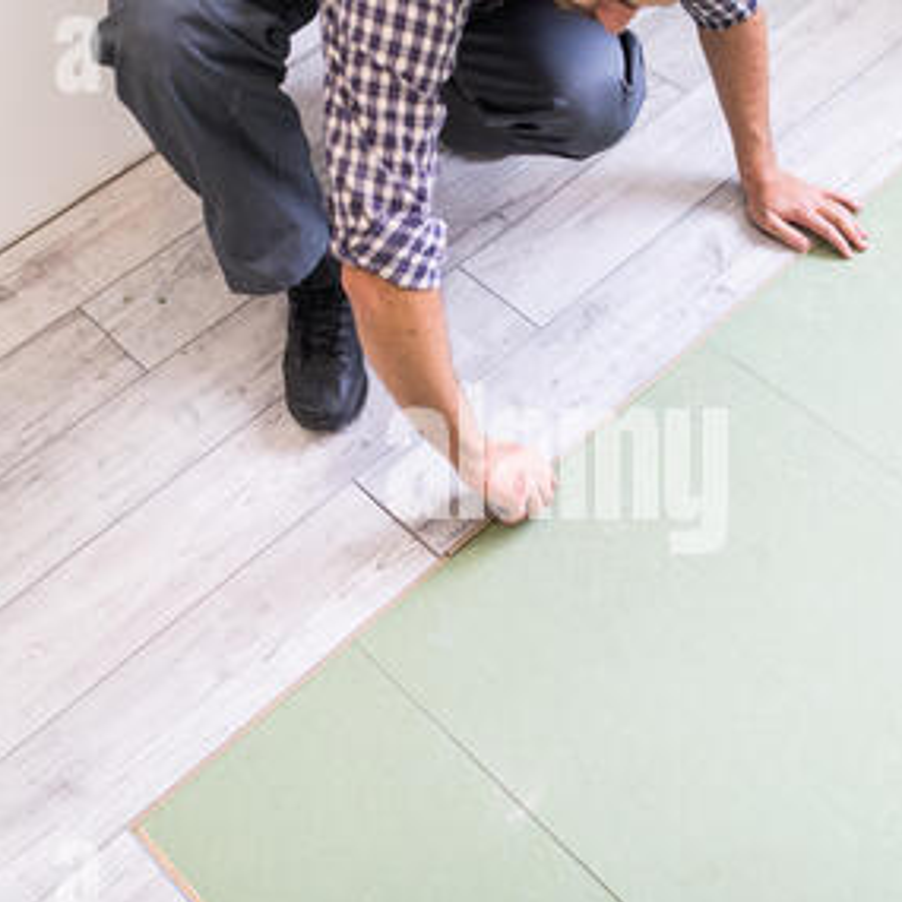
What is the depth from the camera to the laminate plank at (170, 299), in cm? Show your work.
Edges: (86, 315), (204, 235)
Real span across the view ~ 18.4 cm
Span in pixels = sqrt((204 - 86)**2 + (315 - 235)**2) = 143 px
Focal length ~ 1100 px
Depth = focal length * real span / span in pixels = 1100 * 18.4 / 143 = 141.5 cm
